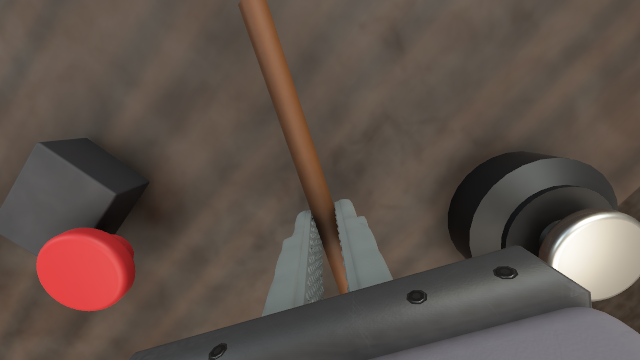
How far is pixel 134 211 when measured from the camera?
231 millimetres

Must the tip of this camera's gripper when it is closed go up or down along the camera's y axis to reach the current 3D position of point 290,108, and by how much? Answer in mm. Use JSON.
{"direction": "up", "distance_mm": 69}

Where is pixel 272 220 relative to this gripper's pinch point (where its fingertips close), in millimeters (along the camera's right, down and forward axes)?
(-47, 7, 50)

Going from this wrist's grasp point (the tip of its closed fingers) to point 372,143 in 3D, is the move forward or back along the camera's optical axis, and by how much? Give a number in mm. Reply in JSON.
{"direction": "forward", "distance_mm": 35}

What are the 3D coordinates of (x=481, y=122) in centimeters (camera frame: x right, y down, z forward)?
(13.0, -4.6, 21.5)

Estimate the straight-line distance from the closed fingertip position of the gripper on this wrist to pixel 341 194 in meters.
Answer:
0.049

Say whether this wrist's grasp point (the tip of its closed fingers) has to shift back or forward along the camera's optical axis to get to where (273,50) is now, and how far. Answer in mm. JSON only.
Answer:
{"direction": "back", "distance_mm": 40}

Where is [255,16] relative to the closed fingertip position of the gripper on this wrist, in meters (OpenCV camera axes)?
(-0.039, -0.114, -0.044)

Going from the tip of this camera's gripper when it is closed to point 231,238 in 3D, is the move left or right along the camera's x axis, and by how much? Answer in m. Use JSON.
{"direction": "left", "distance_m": 0.085}

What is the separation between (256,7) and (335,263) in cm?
15.5

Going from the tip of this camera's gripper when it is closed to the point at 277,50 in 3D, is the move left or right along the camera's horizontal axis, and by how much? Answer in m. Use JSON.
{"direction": "left", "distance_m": 0.029}

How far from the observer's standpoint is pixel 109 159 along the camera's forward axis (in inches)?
8.32

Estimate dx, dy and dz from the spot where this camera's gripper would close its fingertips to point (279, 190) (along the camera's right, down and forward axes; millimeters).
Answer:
(-40, -19, 44)

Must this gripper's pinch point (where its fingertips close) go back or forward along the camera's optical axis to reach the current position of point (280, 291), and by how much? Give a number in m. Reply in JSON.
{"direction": "back", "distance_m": 0.084}

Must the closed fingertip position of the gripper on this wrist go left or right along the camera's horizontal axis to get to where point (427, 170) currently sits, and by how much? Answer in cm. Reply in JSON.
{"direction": "right", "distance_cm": 8.5}

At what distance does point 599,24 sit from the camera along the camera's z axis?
19.8 cm

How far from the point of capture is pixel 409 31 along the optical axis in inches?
7.82

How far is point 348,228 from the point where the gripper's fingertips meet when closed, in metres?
0.052
